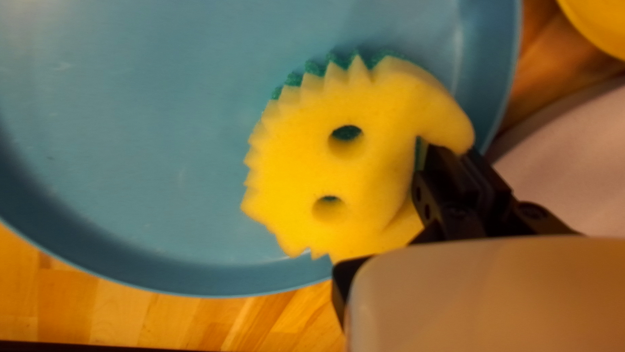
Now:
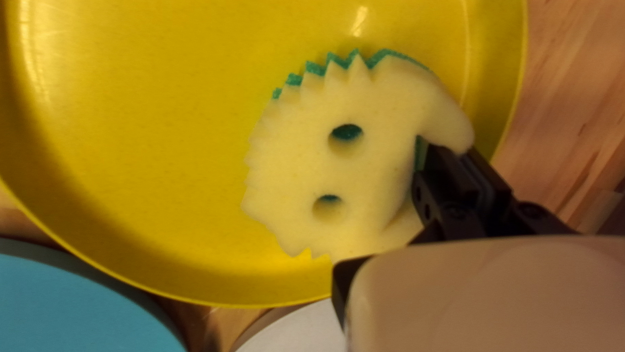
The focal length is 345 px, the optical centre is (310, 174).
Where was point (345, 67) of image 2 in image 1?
moved
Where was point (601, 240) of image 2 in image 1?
on the gripper
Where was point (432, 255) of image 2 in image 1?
on the gripper
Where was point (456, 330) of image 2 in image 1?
on the gripper
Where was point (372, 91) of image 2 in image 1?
moved
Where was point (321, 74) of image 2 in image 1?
moved
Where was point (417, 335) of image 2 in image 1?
on the gripper
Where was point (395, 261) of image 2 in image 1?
on the gripper
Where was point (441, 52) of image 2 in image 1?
out of view
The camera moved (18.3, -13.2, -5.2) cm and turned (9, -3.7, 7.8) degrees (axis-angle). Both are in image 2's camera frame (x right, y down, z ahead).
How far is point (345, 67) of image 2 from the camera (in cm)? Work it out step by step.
Match in image 1: it moved, so can't triangulate
Depth ≈ 14.0 cm
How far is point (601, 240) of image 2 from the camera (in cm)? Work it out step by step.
Match in image 1: it moves with the camera, so can't triangulate
Depth ≈ 7.8 cm
